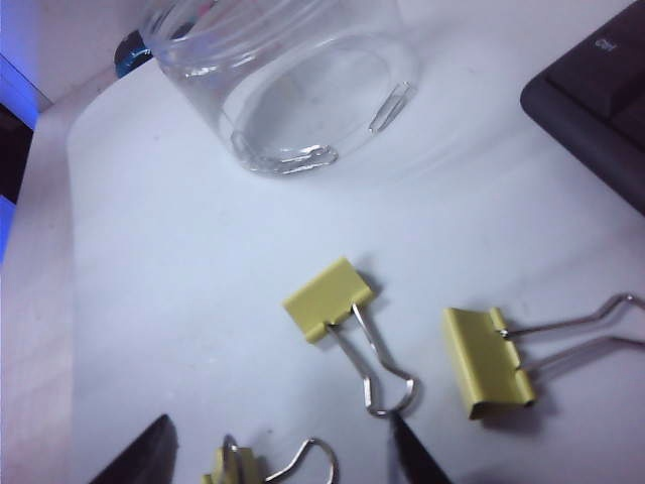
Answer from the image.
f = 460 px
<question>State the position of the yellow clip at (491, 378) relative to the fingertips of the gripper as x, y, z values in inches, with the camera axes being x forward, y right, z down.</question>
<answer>(0.5, 1.9, -0.2)</answer>
